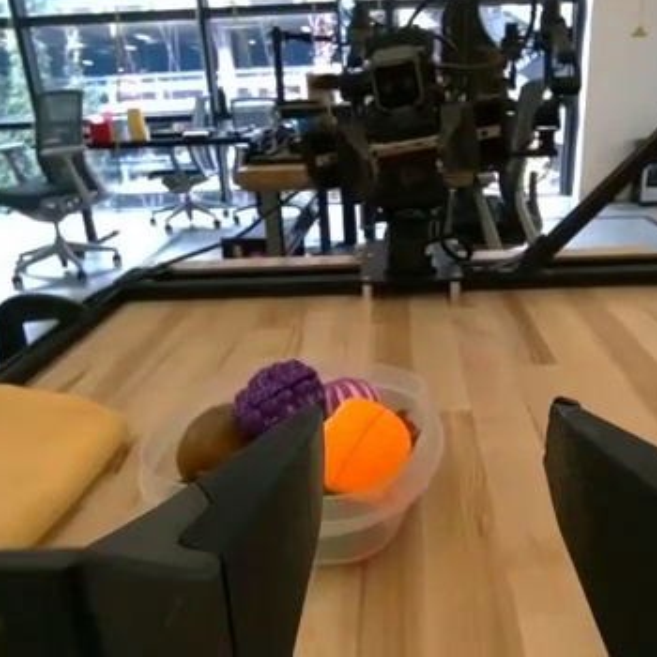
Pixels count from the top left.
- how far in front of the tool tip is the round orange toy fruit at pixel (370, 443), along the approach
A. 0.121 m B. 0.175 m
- B.
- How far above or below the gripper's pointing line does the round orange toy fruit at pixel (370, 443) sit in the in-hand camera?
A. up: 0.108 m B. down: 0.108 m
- B.
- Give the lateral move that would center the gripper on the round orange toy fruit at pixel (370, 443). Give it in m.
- Left: 0.012 m.
